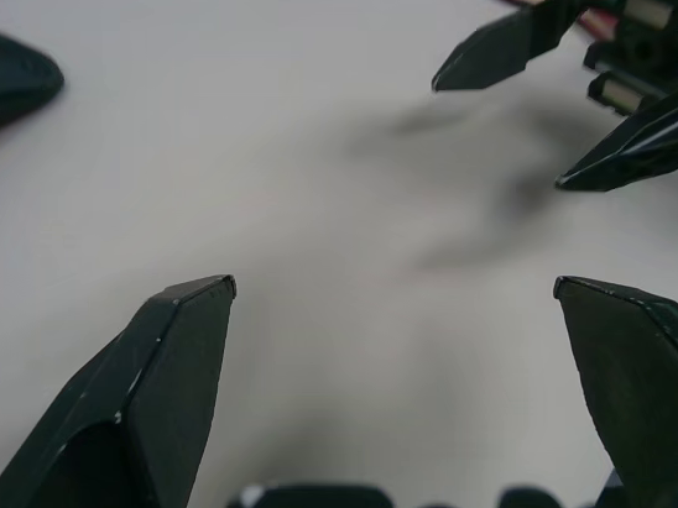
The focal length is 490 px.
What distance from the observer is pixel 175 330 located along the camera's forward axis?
72 millimetres

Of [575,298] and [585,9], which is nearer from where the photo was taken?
[575,298]

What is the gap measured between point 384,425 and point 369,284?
54mm

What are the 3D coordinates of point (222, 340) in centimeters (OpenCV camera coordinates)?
(-2.3, 1.7, 9.6)

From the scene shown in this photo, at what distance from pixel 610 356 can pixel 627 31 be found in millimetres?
154

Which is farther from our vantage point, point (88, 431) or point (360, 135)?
point (360, 135)

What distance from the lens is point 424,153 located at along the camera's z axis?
9.22 inches

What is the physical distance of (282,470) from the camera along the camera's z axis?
12.3 centimetres

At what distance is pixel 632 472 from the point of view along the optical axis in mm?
72

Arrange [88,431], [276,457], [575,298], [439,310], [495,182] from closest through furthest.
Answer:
1. [88,431]
2. [575,298]
3. [276,457]
4. [439,310]
5. [495,182]

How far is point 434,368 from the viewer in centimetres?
15.5

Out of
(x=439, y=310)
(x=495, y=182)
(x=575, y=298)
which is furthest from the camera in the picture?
(x=495, y=182)

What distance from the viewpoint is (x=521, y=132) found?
25.3 centimetres

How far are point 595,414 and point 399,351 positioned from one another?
7.9 centimetres

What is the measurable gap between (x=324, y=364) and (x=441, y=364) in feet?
0.123

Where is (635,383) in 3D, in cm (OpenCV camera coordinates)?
(4.5, 2.0, 7.3)

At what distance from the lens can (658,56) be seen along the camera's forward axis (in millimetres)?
173

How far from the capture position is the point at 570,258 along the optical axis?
7.97 inches

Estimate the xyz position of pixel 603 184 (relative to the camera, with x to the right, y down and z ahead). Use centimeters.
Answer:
(8.1, -2.1, 14.6)

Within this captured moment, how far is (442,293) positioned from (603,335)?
9.7 cm

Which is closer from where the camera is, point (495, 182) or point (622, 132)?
point (622, 132)

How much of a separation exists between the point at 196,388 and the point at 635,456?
0.068 m

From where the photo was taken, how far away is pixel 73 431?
5.7 cm
